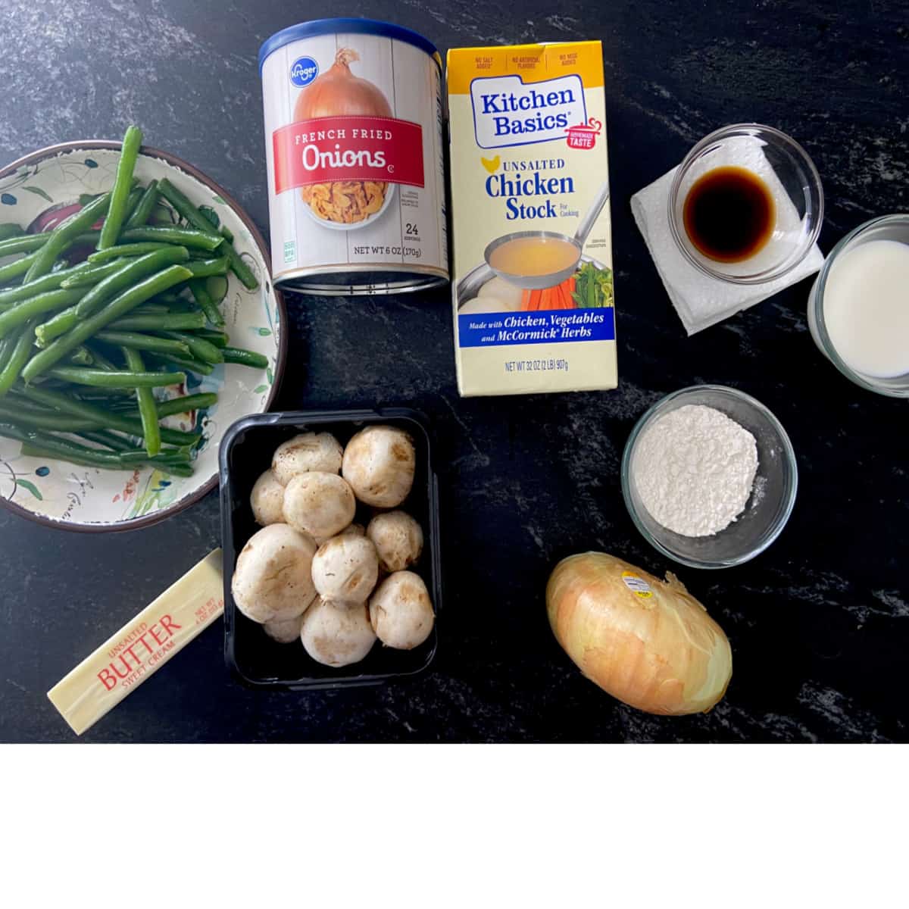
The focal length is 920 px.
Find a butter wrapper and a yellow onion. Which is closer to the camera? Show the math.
Butter wrapper: at (142, 645), depth ≈ 54.2 cm
Yellow onion: at (637, 635), depth ≈ 48.3 cm
Comparison: 48.3 < 54.2
Closer to the camera: yellow onion
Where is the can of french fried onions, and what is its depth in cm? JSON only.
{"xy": [354, 158], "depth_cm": 45.6}
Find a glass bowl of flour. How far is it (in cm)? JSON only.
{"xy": [709, 476], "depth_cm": 52.6}
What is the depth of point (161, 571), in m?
0.559
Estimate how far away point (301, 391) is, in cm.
55.4
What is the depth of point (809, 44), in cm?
56.0
